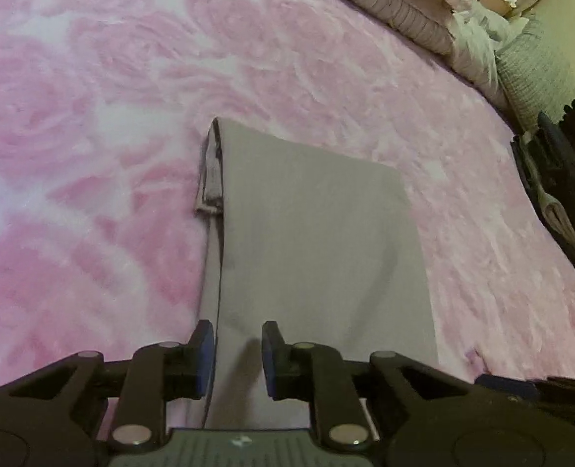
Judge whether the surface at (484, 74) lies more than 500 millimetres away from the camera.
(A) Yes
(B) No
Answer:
(A)
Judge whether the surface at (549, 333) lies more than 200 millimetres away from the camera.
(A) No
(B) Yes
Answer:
(B)
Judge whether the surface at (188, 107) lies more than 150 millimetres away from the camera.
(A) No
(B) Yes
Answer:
(B)
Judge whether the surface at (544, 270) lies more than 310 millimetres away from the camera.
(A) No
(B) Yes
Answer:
(B)
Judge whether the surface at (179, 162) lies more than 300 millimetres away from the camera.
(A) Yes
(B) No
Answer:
(B)
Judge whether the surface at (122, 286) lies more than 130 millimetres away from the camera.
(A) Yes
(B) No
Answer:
(A)
